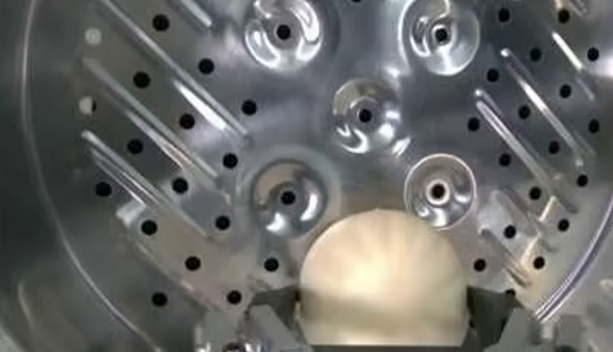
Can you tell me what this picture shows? A dark gripper at the bottom edge is at a pale, rounded, bun-like item, in front of a shiny metal surface with many small holes, raised ridges and round dimples.
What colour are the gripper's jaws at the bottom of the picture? The gripper's jaws are dark grey to black.
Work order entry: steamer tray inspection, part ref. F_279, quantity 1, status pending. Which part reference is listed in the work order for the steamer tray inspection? The part reference listed is F_279.
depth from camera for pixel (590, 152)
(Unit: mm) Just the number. 235
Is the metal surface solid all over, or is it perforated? It is perforated, with many small holes across it.
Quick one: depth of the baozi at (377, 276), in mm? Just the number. 225
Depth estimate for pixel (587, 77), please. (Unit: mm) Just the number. 232
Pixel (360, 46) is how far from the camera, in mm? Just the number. 222
